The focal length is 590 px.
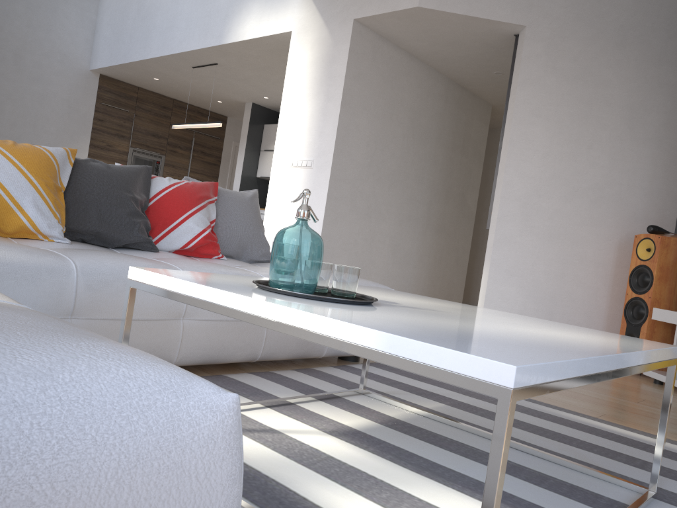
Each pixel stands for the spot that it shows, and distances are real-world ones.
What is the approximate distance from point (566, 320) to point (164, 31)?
544 centimetres

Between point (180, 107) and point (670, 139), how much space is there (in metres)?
6.99

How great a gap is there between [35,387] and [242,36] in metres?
5.91

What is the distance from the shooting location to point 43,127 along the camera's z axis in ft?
25.4

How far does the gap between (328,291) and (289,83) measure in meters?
4.07

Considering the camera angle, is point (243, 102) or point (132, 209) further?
point (243, 102)

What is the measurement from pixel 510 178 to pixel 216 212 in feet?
8.15

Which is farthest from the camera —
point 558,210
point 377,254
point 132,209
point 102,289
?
point 377,254

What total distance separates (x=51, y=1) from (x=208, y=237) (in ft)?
21.3

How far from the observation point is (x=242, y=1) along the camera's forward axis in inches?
234

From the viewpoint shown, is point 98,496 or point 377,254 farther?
point 377,254

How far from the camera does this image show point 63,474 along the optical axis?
0.48 m

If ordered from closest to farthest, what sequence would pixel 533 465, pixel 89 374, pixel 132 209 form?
pixel 89 374
pixel 533 465
pixel 132 209

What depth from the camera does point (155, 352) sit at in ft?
6.80

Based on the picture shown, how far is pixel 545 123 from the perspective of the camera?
15.0 feet

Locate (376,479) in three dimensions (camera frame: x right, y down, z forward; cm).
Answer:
(10, 57, 148)

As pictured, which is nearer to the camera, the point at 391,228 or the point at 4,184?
the point at 4,184

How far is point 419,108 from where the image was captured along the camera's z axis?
5769 mm

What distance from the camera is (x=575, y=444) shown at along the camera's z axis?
82.1 inches

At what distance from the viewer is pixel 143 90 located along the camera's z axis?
871cm

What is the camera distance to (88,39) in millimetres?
8032

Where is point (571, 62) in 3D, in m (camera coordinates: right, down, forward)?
(1.82, -1.49, 4.57)

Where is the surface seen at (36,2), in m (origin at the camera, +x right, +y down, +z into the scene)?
(-3.86, -3.21, 7.49)
